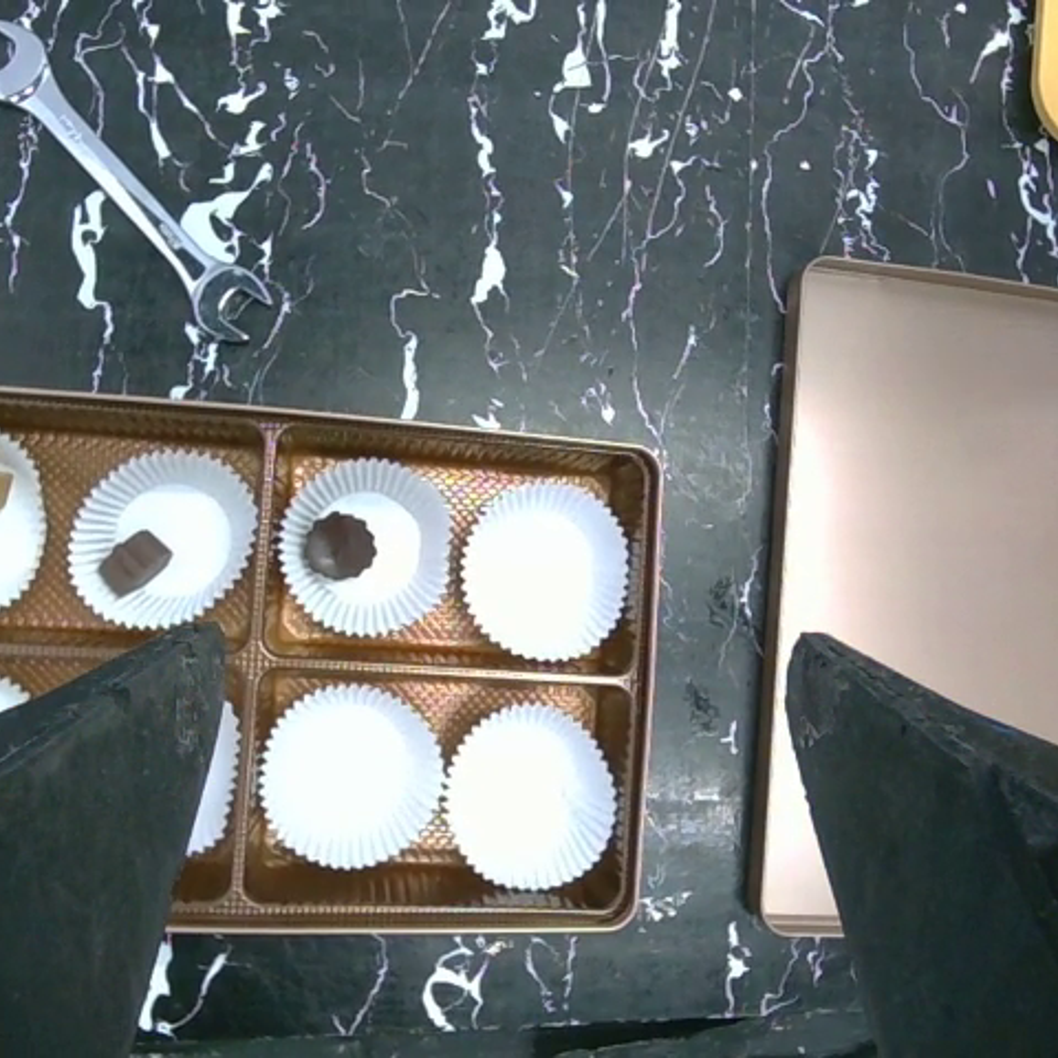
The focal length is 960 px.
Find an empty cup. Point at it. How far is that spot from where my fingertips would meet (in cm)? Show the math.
Where the fingertips would meet: pixel (500, 651), depth ≈ 14.9 cm
Empty cup: pixel (545, 567), depth ≈ 41.0 cm
Forward = object depth − fingertip depth = 41.0 − 14.9 = 26.1 cm
Right of the fingertips ≈ 1.5 cm
Down from the fingertips ≈ -0.5 cm
Distance = √(forward² + right² + down²) = √(26.1² + 1.5² + (-0.5)²) = 26.1 cm
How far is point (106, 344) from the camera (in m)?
0.415
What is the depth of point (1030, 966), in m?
0.080
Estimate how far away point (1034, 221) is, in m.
0.490
